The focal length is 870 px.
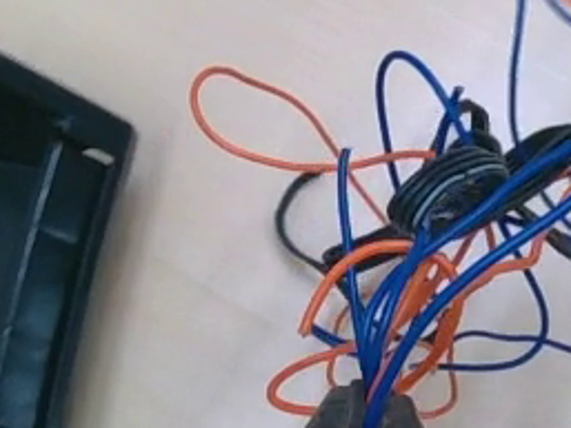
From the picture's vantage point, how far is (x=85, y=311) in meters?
0.280

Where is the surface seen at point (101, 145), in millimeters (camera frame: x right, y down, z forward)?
(-57, -21, 289)

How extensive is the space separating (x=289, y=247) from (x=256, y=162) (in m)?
0.035

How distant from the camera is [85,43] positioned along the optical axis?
0.344m

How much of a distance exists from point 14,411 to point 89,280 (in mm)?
46

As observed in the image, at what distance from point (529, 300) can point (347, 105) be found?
0.098 m

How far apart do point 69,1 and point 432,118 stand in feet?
0.471

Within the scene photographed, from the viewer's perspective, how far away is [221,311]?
0.306 m

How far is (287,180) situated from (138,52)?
0.248 ft

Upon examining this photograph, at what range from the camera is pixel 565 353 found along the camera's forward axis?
11.39 inches

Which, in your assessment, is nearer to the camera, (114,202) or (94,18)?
(114,202)

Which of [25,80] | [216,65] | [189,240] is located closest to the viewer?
[25,80]

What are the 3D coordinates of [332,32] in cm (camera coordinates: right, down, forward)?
(1.9, -6.8, 33.7)

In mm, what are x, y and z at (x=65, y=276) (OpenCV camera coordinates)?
(-66, 20, 277)

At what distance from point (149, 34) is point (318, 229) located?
0.099 m

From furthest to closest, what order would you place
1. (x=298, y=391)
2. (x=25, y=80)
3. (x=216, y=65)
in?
1. (x=216, y=65)
2. (x=298, y=391)
3. (x=25, y=80)

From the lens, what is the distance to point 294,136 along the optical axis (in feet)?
1.065

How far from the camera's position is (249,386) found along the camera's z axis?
0.296m

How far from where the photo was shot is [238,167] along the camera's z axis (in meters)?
0.322

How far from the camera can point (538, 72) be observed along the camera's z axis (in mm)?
325

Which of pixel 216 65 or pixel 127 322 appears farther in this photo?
pixel 216 65

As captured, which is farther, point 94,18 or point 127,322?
point 94,18

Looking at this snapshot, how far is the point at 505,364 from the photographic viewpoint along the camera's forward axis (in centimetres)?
29.0
